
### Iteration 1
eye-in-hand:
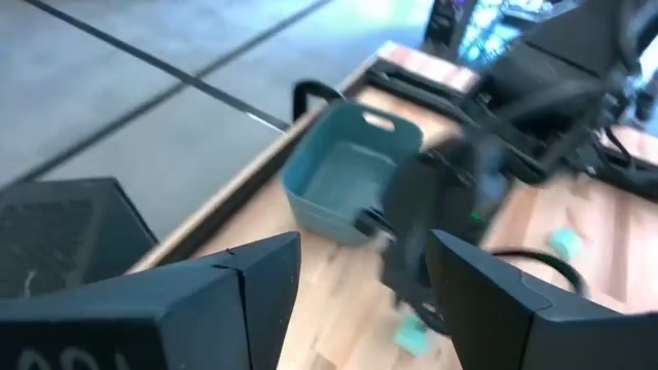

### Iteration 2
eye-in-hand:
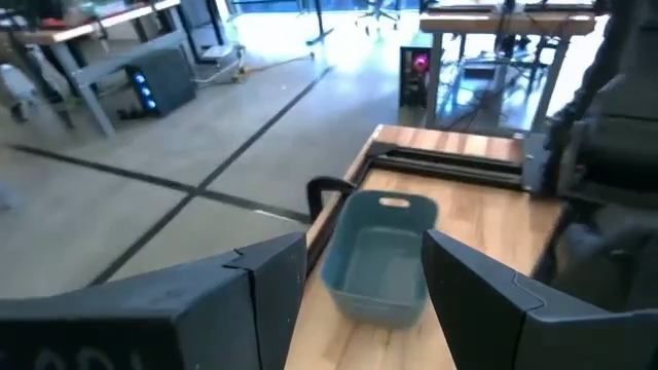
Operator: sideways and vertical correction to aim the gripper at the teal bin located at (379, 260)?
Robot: Move 6.6 centimetres right and 23.9 centimetres down to align with the teal bin located at (379, 260).
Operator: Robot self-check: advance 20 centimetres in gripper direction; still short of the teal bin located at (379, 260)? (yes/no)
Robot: yes
